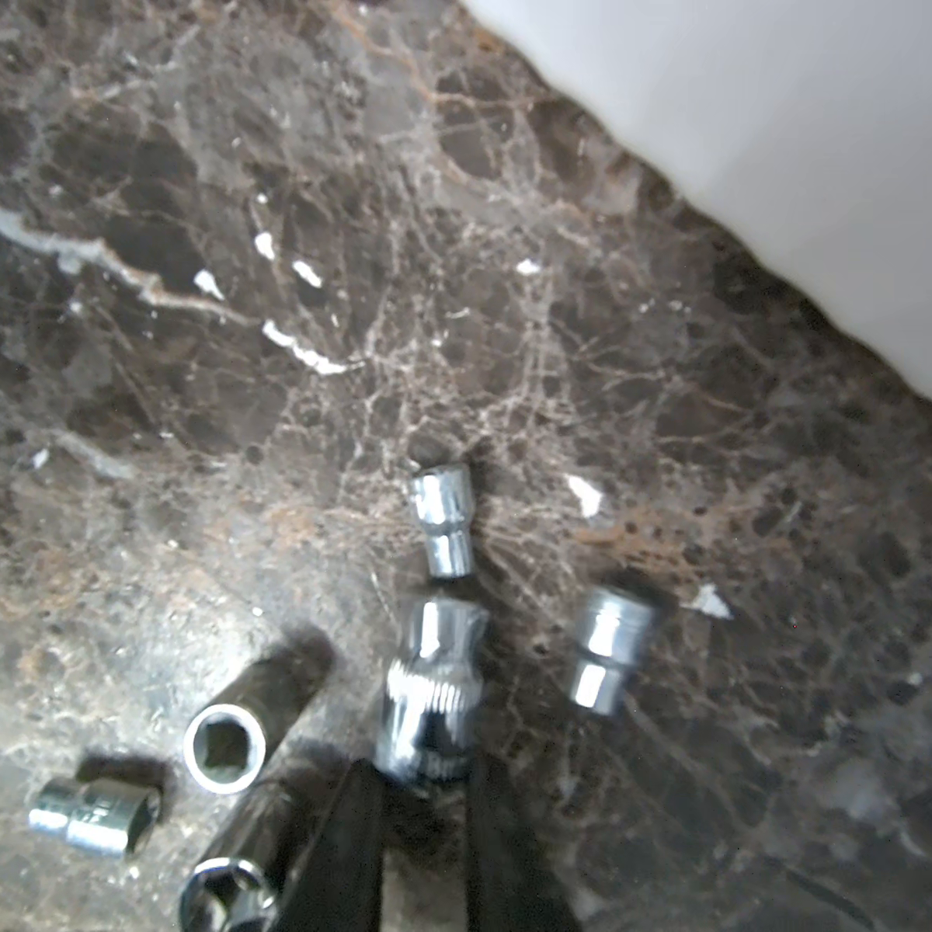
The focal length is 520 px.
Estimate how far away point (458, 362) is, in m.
0.097
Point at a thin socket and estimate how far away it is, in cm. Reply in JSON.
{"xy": [620, 616], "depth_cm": 9.2}
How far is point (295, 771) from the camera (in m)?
0.098
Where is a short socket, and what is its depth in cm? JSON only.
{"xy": [443, 487], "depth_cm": 8.7}
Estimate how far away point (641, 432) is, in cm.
9.5
